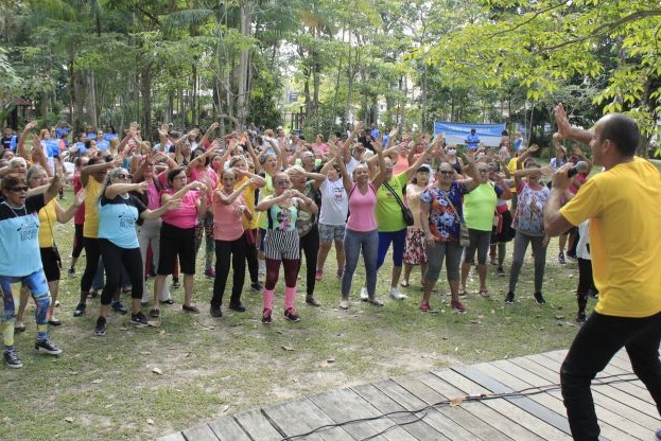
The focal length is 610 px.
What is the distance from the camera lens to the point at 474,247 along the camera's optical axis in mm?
8703

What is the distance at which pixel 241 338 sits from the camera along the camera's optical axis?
6.71 m

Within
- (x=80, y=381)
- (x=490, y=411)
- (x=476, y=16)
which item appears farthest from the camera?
(x=476, y=16)

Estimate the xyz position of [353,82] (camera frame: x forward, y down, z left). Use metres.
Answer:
(32.92, -7.51, -1.27)

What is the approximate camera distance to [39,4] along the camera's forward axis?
24874mm

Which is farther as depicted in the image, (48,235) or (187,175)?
(187,175)

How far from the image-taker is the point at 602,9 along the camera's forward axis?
27.2 feet

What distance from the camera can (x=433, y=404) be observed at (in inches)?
177

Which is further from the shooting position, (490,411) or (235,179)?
(235,179)

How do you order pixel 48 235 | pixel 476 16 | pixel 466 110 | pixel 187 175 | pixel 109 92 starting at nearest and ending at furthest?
pixel 48 235
pixel 187 175
pixel 476 16
pixel 466 110
pixel 109 92

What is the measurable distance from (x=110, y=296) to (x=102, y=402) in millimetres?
1740

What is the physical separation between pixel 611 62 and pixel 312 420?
29.1m

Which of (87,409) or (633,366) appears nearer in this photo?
(633,366)

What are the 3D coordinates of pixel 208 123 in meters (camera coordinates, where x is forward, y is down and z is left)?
(32.32, -5.14, 6.46)

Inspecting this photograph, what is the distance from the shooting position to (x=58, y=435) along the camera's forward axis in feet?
14.7

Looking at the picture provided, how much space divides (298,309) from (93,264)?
2547 mm

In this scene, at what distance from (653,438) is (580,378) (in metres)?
1.14

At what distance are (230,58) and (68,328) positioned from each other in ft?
53.3

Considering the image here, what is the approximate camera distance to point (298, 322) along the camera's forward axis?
288 inches

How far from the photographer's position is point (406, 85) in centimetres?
4301

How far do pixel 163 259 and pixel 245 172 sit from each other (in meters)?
1.59

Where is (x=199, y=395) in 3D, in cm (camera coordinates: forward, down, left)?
(519, 150, 111)

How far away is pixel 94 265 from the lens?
7.16m
